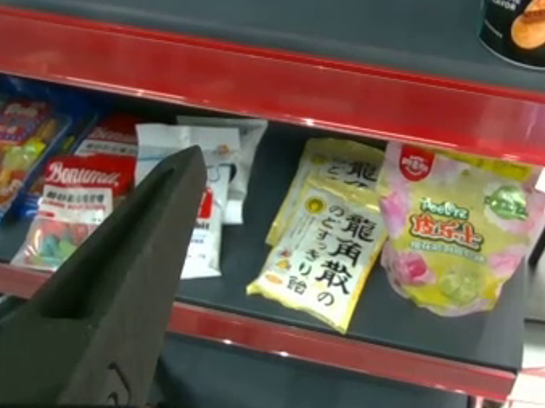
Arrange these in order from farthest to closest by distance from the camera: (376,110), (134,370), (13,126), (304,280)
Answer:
(13,126)
(304,280)
(376,110)
(134,370)

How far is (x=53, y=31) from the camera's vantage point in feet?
1.13

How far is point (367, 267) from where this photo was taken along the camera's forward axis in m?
0.66

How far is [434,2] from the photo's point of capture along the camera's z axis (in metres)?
0.31

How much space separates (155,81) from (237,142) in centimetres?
42.5

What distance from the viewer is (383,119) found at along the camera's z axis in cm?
29.6

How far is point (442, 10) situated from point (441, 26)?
0.02 meters

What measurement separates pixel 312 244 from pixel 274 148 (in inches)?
7.42

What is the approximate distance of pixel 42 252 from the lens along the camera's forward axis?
750 millimetres

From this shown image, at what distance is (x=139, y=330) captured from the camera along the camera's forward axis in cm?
9.5

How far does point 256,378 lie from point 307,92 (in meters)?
0.84

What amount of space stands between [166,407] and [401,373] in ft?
1.81

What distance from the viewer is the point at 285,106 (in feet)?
1.02

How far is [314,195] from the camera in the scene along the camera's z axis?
2.374ft

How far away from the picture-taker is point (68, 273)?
0.294 ft

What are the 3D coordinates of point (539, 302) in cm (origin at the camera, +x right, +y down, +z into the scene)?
(58.9, 22.2, 111.8)

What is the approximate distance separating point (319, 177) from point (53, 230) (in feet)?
1.15

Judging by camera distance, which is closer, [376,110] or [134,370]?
[134,370]

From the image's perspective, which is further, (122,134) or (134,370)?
(122,134)

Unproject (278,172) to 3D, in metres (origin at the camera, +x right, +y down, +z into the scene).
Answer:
(0.011, -0.046, 0.781)

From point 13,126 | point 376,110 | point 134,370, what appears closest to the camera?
point 134,370

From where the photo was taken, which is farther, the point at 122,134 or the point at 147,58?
the point at 122,134

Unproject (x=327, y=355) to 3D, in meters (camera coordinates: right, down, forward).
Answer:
(0.068, 0.187, 0.666)
